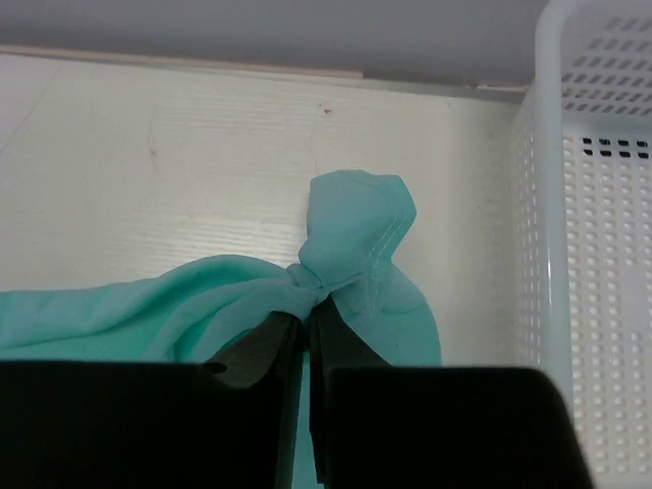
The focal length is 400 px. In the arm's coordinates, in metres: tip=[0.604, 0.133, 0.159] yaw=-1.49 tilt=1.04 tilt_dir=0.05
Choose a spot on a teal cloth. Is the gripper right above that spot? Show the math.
Teal cloth: pixel (141, 326)
Spot straight below the gripper: (306, 302)
Gap right in the picture ~ -0.100 m
Gap up in the picture ~ -0.017 m
Picture right, in the arm's axes = (cos(yaw), sin(yaw)) = (cos(-1.49), sin(-1.49)) = (0.081, -0.997)
Picture up, in the arm's axes = (-sin(yaw), cos(yaw)) = (0.997, 0.081)
Move = gap right * picture right + gap up * picture up = -0.100 * (0.081, -0.997) + (-0.017) * (0.997, 0.081) = (-0.025, 0.098) m
New position = tip + move = (0.604, 0.133) + (-0.025, 0.098) = (0.579, 0.231) m
Length of the move = sqrt((-0.025)**2 + 0.098**2) = 0.101 m
Lined up (within 0.02 m)? 0.101 >= 0.02, so no
